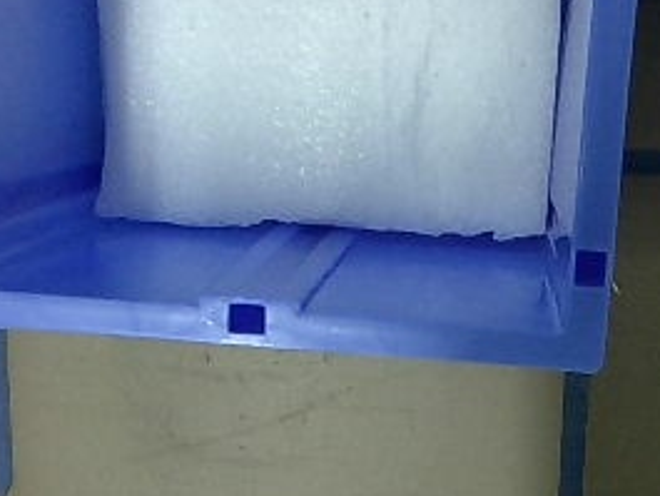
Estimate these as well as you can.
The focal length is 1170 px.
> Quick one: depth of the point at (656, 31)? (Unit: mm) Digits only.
439
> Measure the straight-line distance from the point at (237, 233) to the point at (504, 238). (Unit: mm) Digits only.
99
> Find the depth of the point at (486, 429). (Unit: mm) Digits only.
486
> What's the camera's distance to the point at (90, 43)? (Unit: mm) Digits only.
447
